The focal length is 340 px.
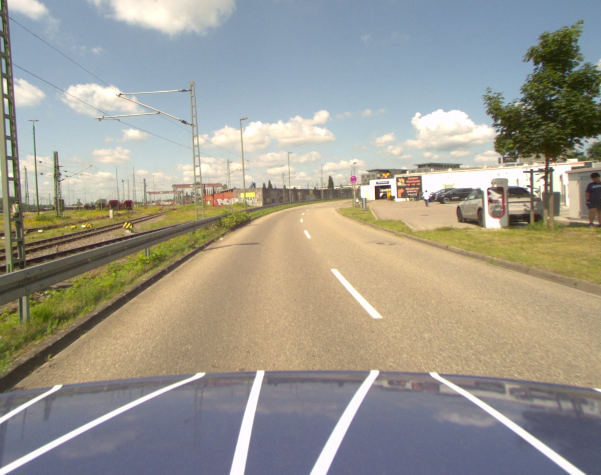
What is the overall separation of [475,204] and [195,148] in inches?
500

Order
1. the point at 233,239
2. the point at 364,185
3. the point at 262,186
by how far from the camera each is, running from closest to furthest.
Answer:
1. the point at 233,239
2. the point at 262,186
3. the point at 364,185

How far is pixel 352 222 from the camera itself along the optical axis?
2159cm

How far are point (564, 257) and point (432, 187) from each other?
51.9 m

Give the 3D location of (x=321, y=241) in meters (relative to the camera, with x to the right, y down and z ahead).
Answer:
(0.68, 0.14, 12.99)

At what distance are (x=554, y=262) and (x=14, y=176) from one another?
11146 millimetres

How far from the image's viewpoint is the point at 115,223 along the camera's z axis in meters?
33.2

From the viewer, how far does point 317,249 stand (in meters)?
11.1

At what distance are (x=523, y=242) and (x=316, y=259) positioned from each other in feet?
18.1

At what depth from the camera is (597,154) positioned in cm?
7972

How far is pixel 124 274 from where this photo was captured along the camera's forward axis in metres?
7.71

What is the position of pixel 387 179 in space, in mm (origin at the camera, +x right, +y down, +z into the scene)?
(18633, -13237, 77374)

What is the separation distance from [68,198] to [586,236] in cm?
4929

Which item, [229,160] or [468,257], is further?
[229,160]

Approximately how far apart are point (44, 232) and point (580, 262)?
28713mm

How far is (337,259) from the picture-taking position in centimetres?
955

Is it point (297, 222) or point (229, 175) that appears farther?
point (229, 175)

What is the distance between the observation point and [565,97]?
366 inches

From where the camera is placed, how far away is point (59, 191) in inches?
1549

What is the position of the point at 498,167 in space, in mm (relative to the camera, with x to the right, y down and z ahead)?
(29215, -10706, 53916)

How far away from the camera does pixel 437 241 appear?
38.1ft

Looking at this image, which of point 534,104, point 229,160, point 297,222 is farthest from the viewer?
point 229,160

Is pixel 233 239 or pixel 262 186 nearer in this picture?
pixel 233 239
